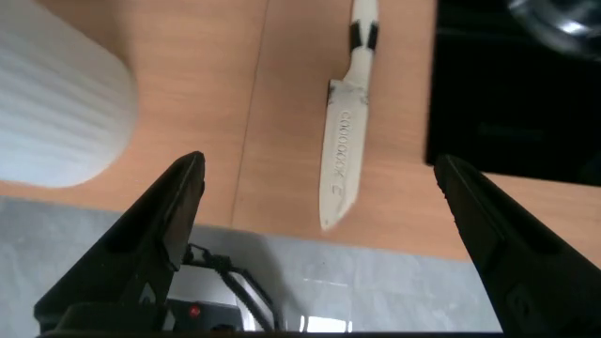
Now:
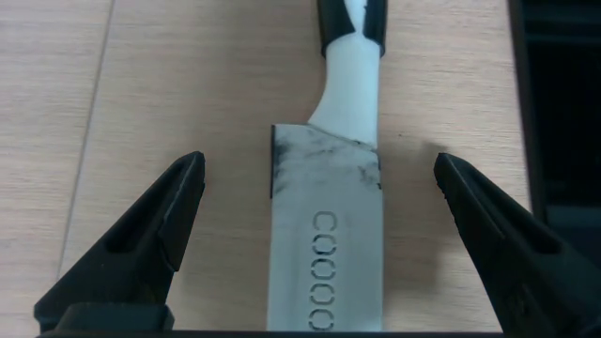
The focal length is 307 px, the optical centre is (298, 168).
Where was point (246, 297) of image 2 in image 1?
[314, 146]
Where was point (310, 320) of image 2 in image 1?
[339, 151]
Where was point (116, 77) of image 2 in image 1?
[260, 53]
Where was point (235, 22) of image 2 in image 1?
[314, 31]
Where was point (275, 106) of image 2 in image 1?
[330, 72]
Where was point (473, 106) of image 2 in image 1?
[418, 79]
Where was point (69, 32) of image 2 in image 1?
[238, 30]
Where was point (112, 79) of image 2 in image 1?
[258, 54]
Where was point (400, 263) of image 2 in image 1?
[376, 140]
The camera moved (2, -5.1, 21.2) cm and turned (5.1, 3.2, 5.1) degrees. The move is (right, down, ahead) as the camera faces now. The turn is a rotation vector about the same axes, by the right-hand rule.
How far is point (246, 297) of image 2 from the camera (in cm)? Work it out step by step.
Match in image 1: (314, 146)
Lens distortion: small
With the camera's turn undone = (314, 146) rotated by (-5.1, -3.2, -5.1) degrees = (296, 173)
Parallax in y = 173 - 297 = -124 px
Pixels from centre = 173 - 168 = 5 px
Depth = (focal length · move down - pixels from centre · move ahead) / parallax = (307 · (-5.1) - 5 · 21.2) / (-124) = (-1565.7 - 106) / (-124) = -1671.7 / (-124) = 13.5 cm
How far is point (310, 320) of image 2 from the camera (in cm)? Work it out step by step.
Match in image 1: (339, 151)
Lens distortion: small
With the camera's turn undone = (339, 151) rotated by (-5.1, -3.2, -5.1) degrees = (321, 176)
Parallax in y = 176 - 320 = -144 px
Pixels from centre = 176 - 168 = 8 px
Depth = (focal length · move down - pixels from centre · move ahead) / parallax = (307 · (-5.1) - 8 · 21.2) / (-144) = (-1565.7 - 169.6) / (-144) = -1735.3 / (-144) = 12.1 cm
